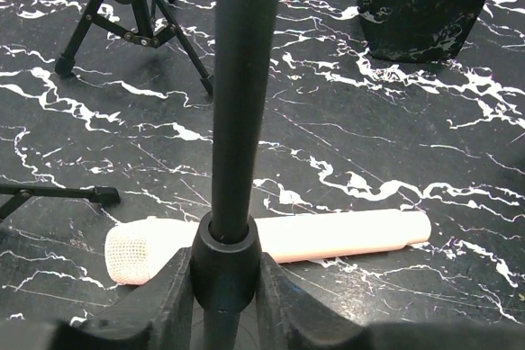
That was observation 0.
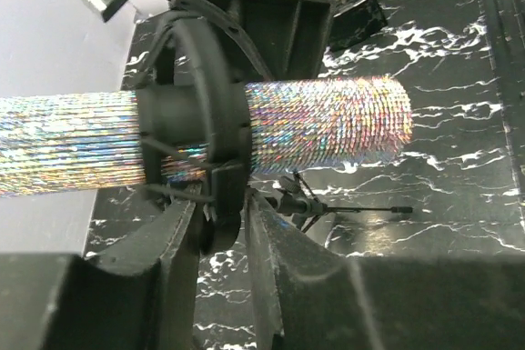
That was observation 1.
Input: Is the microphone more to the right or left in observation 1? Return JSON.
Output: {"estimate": "left"}
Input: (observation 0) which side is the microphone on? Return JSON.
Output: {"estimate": "left"}
